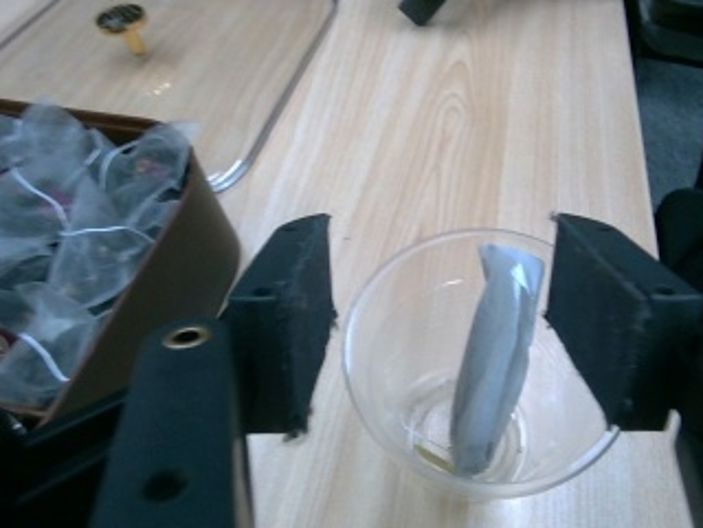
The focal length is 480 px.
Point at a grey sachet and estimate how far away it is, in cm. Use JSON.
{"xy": [495, 353], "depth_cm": 11.6}
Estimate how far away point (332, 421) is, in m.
0.202
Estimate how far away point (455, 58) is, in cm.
33.8
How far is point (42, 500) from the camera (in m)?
0.061
